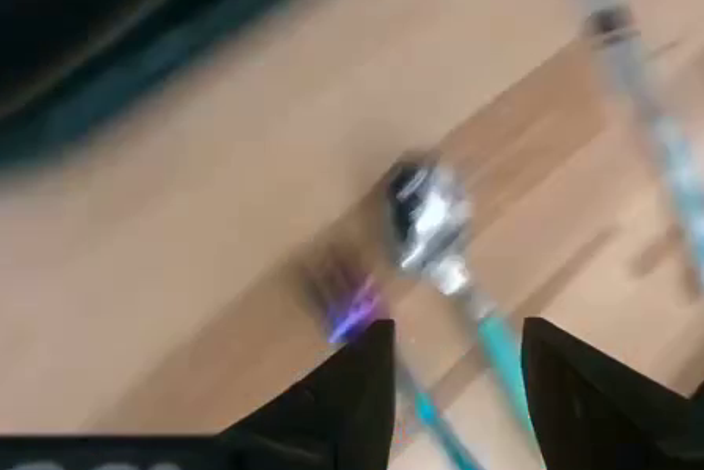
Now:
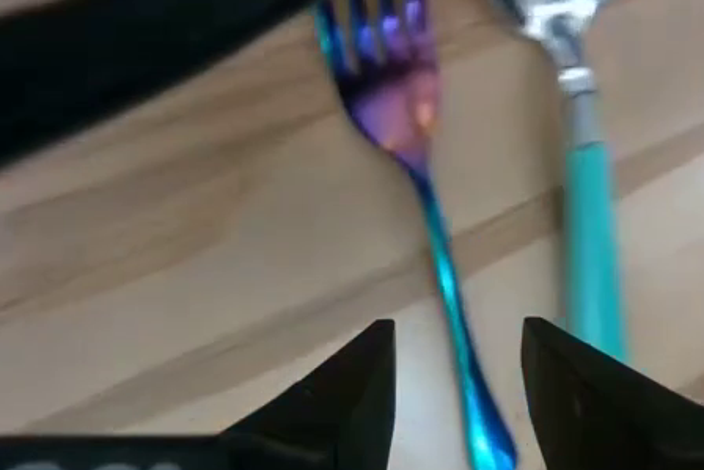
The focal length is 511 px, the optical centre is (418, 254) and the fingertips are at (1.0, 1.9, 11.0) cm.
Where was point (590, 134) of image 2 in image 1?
[482, 311]
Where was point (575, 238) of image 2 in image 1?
[499, 370]
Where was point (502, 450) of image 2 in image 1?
out of view
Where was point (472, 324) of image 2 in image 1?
[459, 437]
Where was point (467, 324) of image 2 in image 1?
[456, 436]
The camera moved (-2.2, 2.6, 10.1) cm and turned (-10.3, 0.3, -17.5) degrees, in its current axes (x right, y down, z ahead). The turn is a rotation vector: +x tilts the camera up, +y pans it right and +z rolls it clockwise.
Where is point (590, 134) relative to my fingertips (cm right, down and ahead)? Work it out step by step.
In image 1: (482, 311)
Lens distortion: small
Without the rotation = (482, 311) rotated by (10.3, -0.3, 17.5) degrees = (473, 236)
Disparity in x = 473 - 590 = -117 px
Pixels from centre = 473 - 418 = 55 px
Depth = (focal length · move right - pixels from centre · move ahead) / disparity = (511 · (-2.2) - 55 · 10.1) / (-117) = (-1124.2 - 555.5) / (-117) = -1679.7 / (-117) = 14.4 cm
Right of the camera = (x - centre x) · depth / focal length = (590 - 418) · 14.4 / 511 = 4.8 cm
Down from the camera = (y - centre y) · depth / focal length = (134 - 254) · 14.4 / 511 = -3.4 cm
From the fingertips = (right, down, depth) - fingertips = (4.8, -3.4, 14.4) - (1.0, 1.9, 11.0) = (3.8, -5.3, 3.4) cm
Would the fingertips close on that exact spot? no
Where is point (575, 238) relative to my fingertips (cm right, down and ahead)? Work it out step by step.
In image 1: (499, 370)
Lens distortion: small
Without the rotation = (499, 370) rotated by (10.3, -0.3, 17.5) degrees = (470, 295)
Disparity in x = 470 - 575 = -105 px
Pixels from centre = 470 - 418 = 52 px
Depth = (focal length · move right - pixels from centre · move ahead) / disparity = (511 · (-2.2) - 52 · 10.1) / (-105) = (-1124.2 - 525.2) / (-105) = -1649.4 / (-105) = 15.7 cm
Right of the camera = (x - centre x) · depth / focal length = (575 - 418) · 15.7 / 511 = 4.8 cm
Down from the camera = (y - centre y) · depth / focal length = (238 - 254) · 15.7 / 511 = -0.5 cm
From the fingertips = (right, down, depth) - fingertips = (4.8, -0.5, 15.7) - (1.0, 1.9, 11.0) = (3.8, -2.4, 4.7) cm
Would the fingertips close on that exact spot? no
